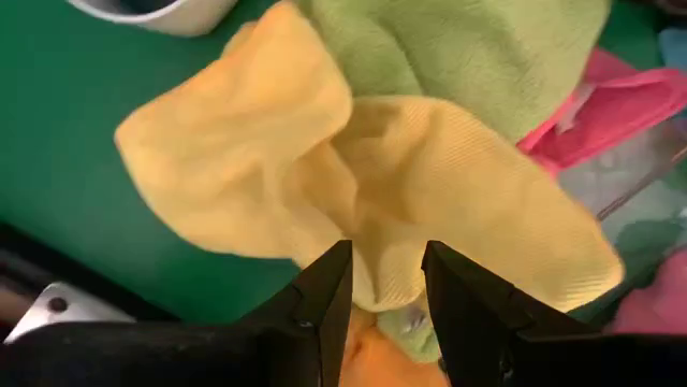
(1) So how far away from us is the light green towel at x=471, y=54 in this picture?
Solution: It's roughly 16.6 centimeters from the lens.
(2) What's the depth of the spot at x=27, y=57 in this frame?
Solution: Around 17.7 centimeters.
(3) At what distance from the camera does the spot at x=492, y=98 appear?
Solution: Maybe 16.9 centimeters.
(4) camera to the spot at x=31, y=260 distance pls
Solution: Estimated at 19.0 centimeters.
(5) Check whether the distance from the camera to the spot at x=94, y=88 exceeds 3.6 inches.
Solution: Yes
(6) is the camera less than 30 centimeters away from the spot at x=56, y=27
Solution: Yes
